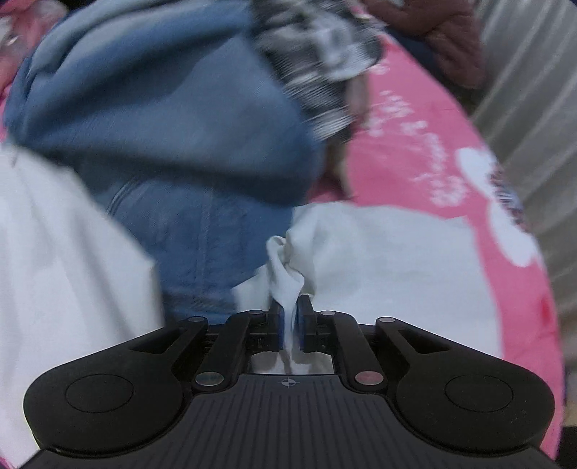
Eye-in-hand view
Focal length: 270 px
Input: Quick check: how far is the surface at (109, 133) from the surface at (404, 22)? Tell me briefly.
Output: About 115.4 cm.
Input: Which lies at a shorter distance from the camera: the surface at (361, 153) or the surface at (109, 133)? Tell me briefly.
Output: The surface at (109, 133), by the look of it.
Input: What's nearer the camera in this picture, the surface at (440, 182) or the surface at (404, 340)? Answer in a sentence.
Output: The closer one is the surface at (404, 340).
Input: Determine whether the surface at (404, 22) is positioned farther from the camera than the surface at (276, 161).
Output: Yes.
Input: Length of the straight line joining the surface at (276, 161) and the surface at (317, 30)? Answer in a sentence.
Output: I'd say 10.8 cm.
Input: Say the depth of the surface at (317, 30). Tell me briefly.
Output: Close to 15.3 cm.
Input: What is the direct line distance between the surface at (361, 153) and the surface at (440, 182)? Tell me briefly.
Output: 10.1 cm
